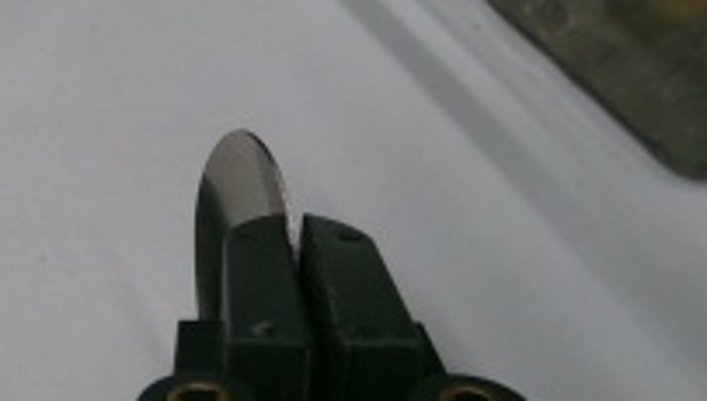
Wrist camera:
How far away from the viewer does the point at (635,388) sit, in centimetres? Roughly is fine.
~16cm
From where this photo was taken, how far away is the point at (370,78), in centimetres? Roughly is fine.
~20cm
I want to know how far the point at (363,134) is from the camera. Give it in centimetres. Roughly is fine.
~19cm
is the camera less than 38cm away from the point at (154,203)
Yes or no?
yes
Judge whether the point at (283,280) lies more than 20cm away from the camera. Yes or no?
no
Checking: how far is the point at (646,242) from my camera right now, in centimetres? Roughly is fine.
~18cm
